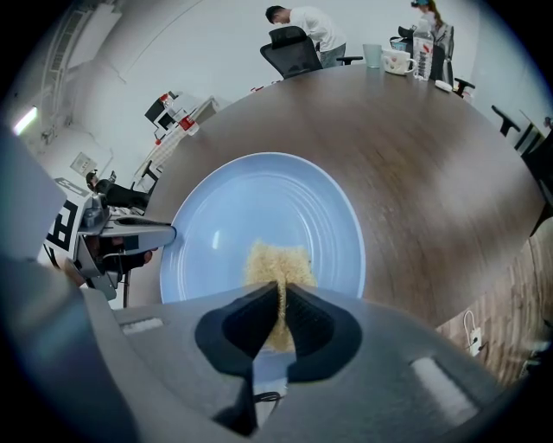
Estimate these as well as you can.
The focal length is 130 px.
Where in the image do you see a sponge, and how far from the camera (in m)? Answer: 276,262, 0.124 m
